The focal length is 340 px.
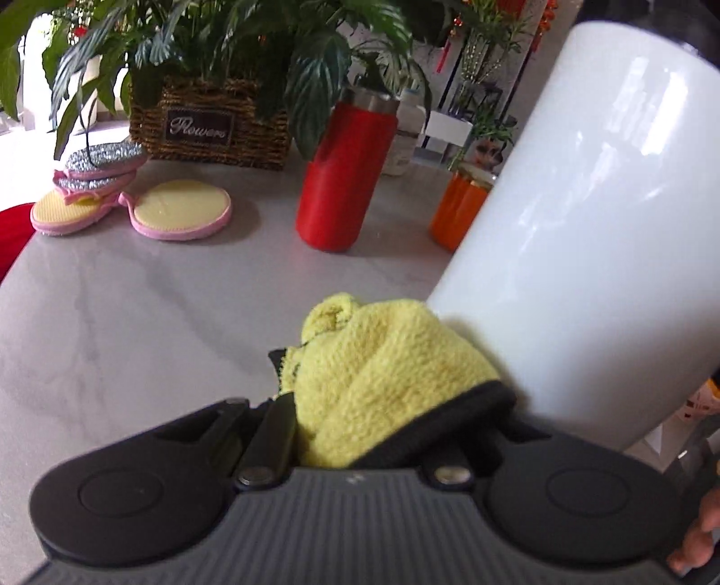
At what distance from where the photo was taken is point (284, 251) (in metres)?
0.317

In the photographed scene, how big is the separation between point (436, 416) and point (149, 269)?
10.61 inches

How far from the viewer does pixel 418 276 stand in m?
0.354

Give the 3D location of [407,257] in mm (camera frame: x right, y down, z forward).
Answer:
(57, -51, 376)

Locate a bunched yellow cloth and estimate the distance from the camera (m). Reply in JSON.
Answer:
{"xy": [383, 360], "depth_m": 0.084}

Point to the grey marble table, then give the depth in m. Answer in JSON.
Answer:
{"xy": [135, 315], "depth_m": 0.213}

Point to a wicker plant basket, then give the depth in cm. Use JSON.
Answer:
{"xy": [207, 121], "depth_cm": 36.2}

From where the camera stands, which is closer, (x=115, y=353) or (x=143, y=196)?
(x=115, y=353)

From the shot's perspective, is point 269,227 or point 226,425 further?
point 269,227

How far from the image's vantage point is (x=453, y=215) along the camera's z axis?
40.3 centimetres

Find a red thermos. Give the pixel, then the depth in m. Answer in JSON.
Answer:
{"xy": [338, 180], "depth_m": 0.285}

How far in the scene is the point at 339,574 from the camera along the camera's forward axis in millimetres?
36

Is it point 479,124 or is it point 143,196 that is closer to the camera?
point 143,196

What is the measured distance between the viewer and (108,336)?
192 mm

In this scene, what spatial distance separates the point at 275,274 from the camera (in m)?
0.291

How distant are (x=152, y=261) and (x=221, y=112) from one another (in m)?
0.231

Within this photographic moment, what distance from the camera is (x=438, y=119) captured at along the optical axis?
75.58 inches

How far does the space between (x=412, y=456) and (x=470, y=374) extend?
27 mm

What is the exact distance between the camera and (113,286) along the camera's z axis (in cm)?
22.3

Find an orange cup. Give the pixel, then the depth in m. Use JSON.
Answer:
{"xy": [459, 211], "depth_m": 0.395}

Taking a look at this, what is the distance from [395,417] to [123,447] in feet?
0.215

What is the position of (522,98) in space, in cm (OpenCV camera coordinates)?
(126.4, -156.6, 199.0)
